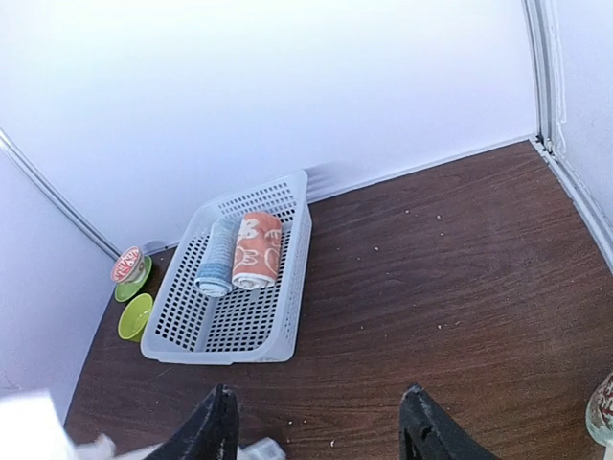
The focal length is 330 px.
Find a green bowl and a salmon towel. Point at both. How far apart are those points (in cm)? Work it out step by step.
Green bowl: at (135, 316), depth ≈ 63.8 cm
Salmon towel: at (259, 241), depth ≈ 55.1 cm
Gap in the image plane ≈ 35.1 cm
Depth gap = 63.8 - 55.1 = 8.7 cm
Distance = sqrt(gap in the image plane^2 + depth gap^2) = sqrt(35.1^2 + 8.7^2) = 36.2 cm
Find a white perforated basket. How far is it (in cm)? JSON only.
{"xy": [245, 326], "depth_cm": 51.0}
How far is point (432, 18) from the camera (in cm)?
40.7
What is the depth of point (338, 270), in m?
0.516
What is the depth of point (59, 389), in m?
0.596
